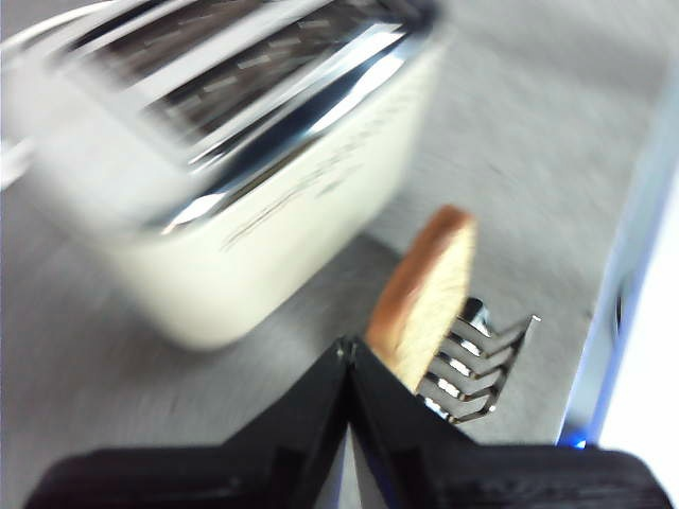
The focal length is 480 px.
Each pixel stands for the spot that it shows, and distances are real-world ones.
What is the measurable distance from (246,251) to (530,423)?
0.809 ft

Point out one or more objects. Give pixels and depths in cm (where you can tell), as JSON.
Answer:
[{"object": "blue light", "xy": [574, 438]}, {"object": "toaster", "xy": [244, 202], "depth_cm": 23.7}, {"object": "rack", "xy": [479, 354], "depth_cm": 38.1}]

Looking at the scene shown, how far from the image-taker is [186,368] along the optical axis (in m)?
0.363

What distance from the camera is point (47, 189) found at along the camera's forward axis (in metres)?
0.217

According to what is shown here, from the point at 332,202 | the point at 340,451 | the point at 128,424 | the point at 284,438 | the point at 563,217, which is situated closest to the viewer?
the point at 284,438

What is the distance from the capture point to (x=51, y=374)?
0.355 m

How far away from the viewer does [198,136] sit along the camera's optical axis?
23.6cm

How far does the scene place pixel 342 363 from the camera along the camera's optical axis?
111 mm

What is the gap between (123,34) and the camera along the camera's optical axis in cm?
27.7

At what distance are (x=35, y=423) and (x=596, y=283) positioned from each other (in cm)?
45.1

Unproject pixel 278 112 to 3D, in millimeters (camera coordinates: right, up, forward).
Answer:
(-35, 73, 248)

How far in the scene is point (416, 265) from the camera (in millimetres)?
256

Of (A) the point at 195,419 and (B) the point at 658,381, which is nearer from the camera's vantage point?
(A) the point at 195,419

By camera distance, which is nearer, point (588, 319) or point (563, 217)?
point (588, 319)

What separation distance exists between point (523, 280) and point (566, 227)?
7.4 cm

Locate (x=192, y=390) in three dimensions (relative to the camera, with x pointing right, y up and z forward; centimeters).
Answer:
(-11.4, -10.0, 35.6)

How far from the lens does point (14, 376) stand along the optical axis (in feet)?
1.159

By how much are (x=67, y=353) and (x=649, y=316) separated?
18.56 inches
